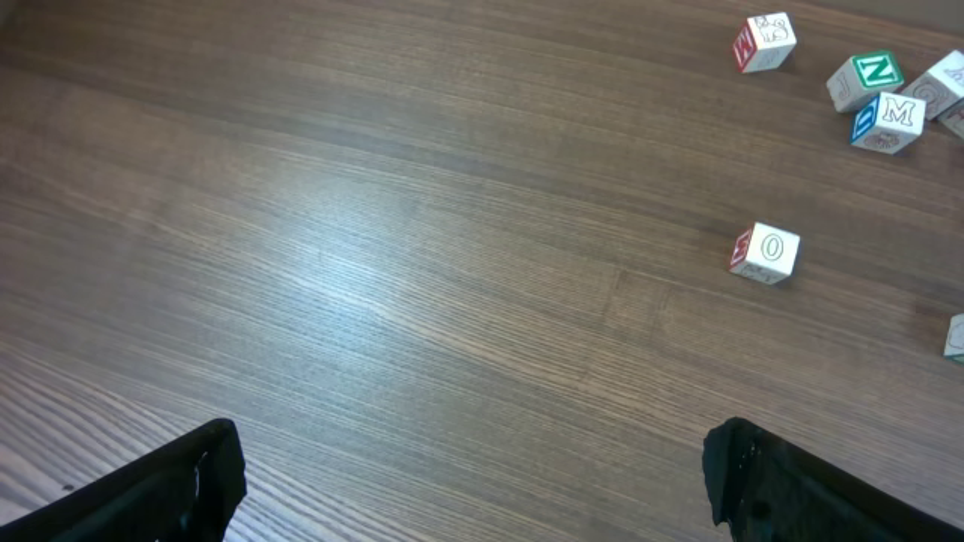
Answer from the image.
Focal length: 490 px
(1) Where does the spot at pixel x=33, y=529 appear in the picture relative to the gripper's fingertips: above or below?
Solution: Below
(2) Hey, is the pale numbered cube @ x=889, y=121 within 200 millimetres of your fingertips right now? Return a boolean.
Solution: False
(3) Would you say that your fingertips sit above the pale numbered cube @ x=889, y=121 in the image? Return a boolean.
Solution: False
